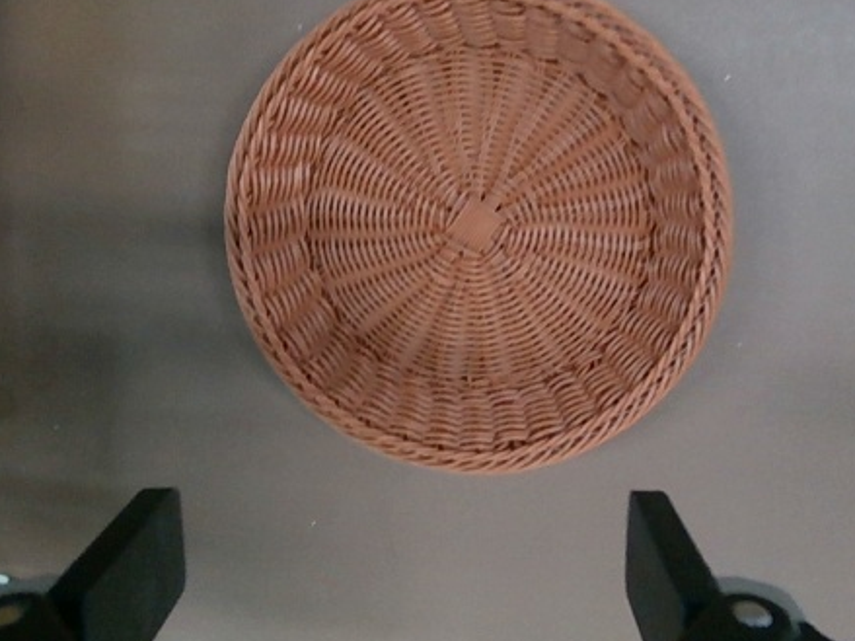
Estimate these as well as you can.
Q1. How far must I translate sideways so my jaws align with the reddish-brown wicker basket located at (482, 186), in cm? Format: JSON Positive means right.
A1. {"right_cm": 2.3}

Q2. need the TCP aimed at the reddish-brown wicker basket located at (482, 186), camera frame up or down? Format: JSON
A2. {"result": "up"}

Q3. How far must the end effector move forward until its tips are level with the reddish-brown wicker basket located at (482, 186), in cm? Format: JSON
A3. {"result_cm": 31.6}

